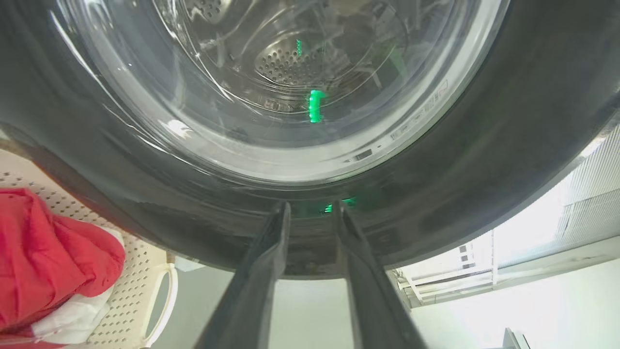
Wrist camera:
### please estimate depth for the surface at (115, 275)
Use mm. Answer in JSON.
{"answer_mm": 345}

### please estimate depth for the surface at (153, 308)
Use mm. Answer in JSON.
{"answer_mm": 347}

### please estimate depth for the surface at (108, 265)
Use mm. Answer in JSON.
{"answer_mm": 336}

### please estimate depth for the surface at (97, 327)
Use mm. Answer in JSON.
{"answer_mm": 318}

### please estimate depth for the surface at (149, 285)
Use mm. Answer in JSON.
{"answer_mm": 365}

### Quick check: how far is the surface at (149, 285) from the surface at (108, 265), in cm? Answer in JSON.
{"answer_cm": 6.7}

